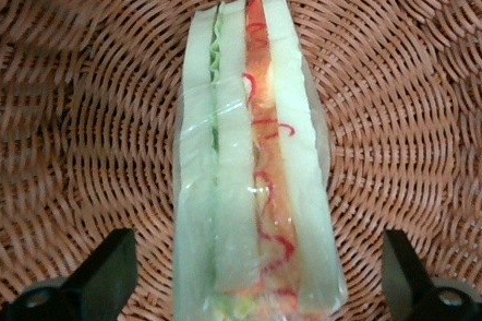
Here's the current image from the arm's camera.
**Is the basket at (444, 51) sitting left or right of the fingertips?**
Right.

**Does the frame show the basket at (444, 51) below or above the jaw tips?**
Above.

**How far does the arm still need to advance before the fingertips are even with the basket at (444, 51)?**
Roughly 74 mm.

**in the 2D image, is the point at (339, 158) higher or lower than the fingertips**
Higher.

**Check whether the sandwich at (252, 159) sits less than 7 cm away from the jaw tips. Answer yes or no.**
Yes.

